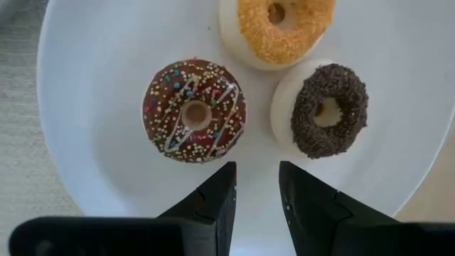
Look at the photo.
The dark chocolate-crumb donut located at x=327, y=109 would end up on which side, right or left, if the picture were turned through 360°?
Right
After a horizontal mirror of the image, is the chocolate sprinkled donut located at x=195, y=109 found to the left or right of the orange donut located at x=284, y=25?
Right
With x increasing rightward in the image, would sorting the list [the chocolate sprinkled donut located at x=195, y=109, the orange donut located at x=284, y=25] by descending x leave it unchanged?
No
